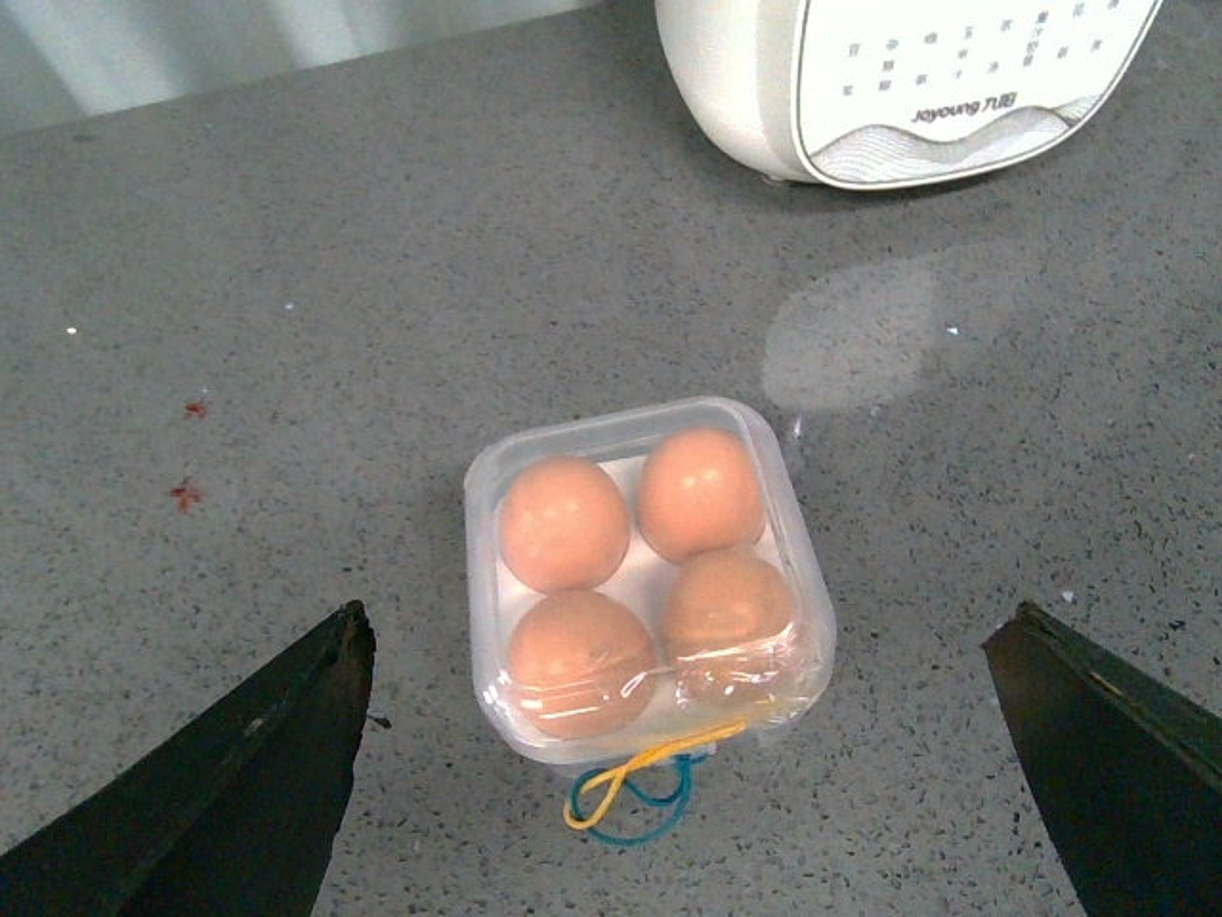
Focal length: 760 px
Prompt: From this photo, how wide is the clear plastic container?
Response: The clear plastic container is roughly 96 mm across.

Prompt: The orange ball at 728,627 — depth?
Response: Relative to the camera, the orange ball at 728,627 sits at a depth of 202 mm.

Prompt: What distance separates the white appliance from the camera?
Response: The camera is separated from the white appliance by 310 mm.

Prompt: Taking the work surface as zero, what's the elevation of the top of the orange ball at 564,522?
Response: Measured up from the work surface, the highest point of the orange ball at 564,522 is at 62 mm.

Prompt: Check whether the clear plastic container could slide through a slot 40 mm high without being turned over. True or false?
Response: false

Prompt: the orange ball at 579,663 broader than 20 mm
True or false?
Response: true

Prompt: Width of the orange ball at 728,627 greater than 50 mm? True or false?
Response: false

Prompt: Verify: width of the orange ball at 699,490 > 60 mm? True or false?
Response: false

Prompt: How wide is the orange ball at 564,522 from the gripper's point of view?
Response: From the image, the width of the orange ball at 564,522 is estimated at 38 mm.

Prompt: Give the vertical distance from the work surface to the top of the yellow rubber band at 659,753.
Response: Measured up from the work surface, the highest point of the yellow rubber band at 659,753 is at 43 mm.

